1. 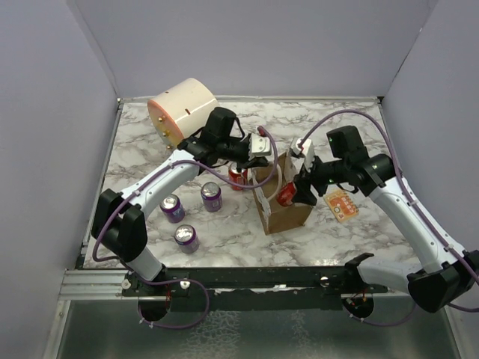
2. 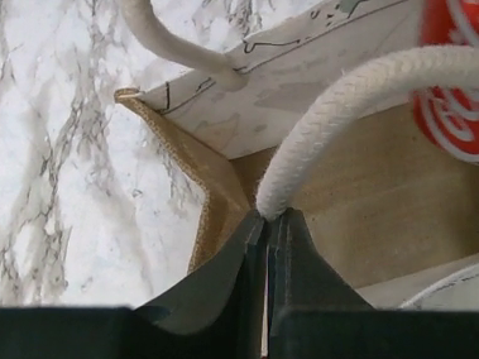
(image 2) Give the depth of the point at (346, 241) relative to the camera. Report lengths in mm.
340 mm

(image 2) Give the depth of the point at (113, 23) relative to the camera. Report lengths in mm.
453 mm

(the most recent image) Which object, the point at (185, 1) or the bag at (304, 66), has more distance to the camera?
The point at (185, 1)

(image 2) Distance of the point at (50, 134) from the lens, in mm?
445 mm

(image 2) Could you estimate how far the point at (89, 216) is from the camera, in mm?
415 mm

